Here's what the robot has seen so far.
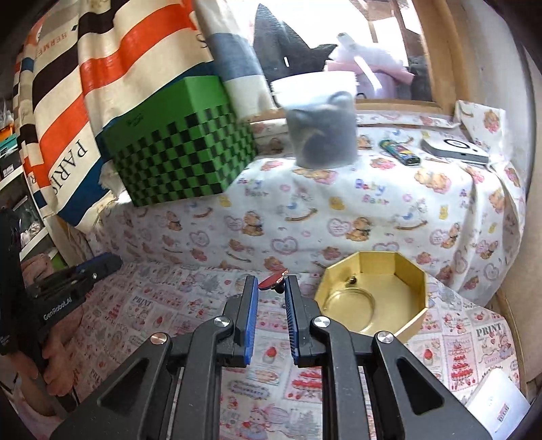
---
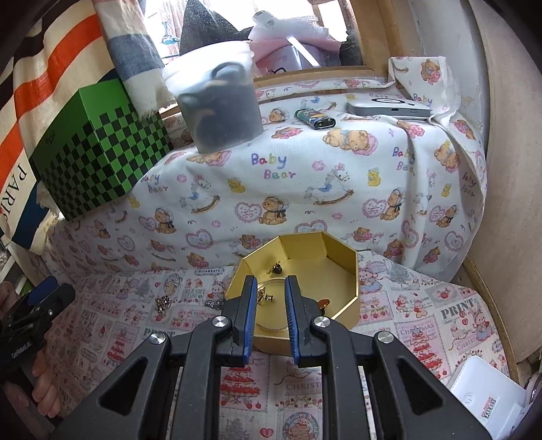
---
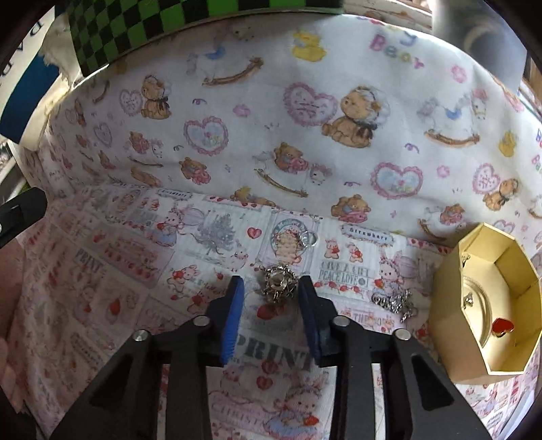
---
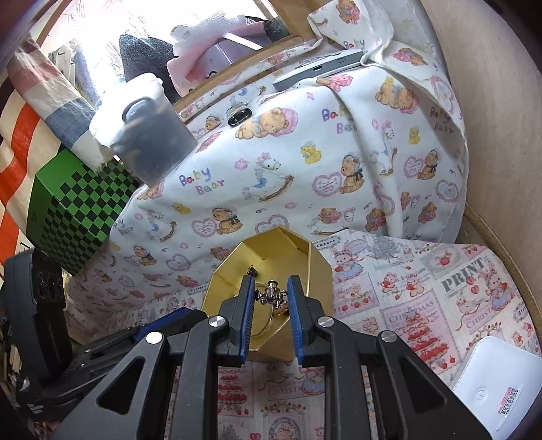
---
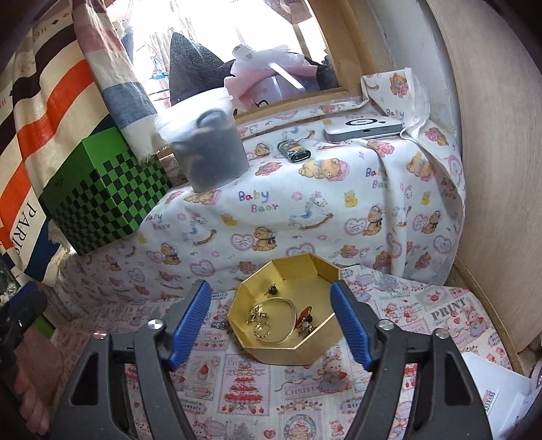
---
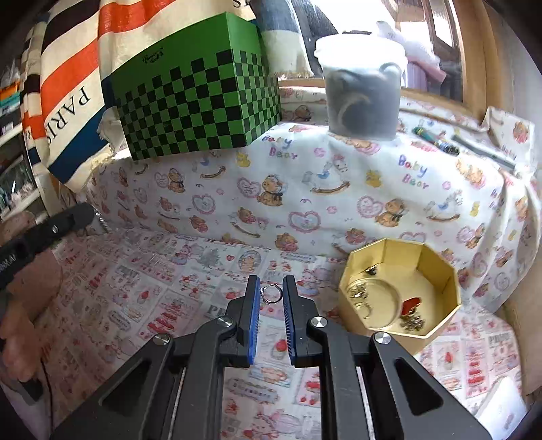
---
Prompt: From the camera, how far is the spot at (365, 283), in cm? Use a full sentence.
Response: The camera is separated from the spot at (365, 283) by 21.0 centimeters.

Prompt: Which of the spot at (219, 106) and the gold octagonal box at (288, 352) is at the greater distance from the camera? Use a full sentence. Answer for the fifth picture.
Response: Comparing the spot at (219, 106) with the gold octagonal box at (288, 352), the object at greater depth is the spot at (219, 106).

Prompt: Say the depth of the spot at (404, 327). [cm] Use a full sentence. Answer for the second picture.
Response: Looking through the camera, the spot at (404, 327) is about 15.7 centimeters away.

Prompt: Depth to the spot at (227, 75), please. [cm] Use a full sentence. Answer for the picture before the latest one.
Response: Seen from the camera, the spot at (227, 75) lies at a depth of 35.8 centimeters.

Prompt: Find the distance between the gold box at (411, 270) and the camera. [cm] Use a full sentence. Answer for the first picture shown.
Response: Measured from the camera, the gold box at (411, 270) is 20.0 centimeters away.

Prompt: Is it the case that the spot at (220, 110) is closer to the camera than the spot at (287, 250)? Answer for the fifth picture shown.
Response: yes

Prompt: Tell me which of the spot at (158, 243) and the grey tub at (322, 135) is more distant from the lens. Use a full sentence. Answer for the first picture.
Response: Of the pair the spot at (158, 243) and the grey tub at (322, 135), the one farther out is the spot at (158, 243).

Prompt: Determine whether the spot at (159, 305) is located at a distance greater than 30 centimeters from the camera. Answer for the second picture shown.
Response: no

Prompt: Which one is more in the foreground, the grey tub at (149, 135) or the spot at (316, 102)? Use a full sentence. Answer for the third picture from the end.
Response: Between the grey tub at (149, 135) and the spot at (316, 102), the one that comes first in depth is the spot at (316, 102).

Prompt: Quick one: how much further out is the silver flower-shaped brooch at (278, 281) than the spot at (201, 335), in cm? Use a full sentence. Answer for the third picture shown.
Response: The extra depth of the silver flower-shaped brooch at (278, 281) over the spot at (201, 335) is 6.3 centimeters.

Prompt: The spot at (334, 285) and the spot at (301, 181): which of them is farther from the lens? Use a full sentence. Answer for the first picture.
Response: Of the spot at (334, 285) and the spot at (301, 181), the one with the larger depth is the spot at (334, 285).

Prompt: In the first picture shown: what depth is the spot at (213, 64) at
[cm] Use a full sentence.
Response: The spot at (213, 64) is at a depth of 18.4 centimeters.

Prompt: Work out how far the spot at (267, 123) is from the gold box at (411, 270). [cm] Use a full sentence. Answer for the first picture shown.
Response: The real-world distance between the spot at (267, 123) and the gold box at (411, 270) is approximately 29.1 centimeters.

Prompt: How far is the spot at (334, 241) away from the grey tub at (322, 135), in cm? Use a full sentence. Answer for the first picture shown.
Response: The distance separating the spot at (334, 241) and the grey tub at (322, 135) is roughly 12.7 centimeters.

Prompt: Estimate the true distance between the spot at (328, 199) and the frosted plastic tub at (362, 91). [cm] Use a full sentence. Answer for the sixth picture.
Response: The spot at (328, 199) and the frosted plastic tub at (362, 91) are 11.7 centimeters apart.

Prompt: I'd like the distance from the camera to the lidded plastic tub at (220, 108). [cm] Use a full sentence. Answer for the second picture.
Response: The camera depth at the lidded plastic tub at (220, 108) is 16.7 centimeters.

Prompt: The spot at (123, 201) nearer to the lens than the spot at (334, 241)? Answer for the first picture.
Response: no

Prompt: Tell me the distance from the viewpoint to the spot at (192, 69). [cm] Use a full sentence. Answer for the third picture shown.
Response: The range from the camera to the spot at (192, 69) is 9.1 centimeters.

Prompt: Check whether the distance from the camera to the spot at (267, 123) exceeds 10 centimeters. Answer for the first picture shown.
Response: yes

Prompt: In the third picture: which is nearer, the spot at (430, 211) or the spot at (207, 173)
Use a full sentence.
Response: Between the spot at (430, 211) and the spot at (207, 173), the one that comes first in depth is the spot at (430, 211).

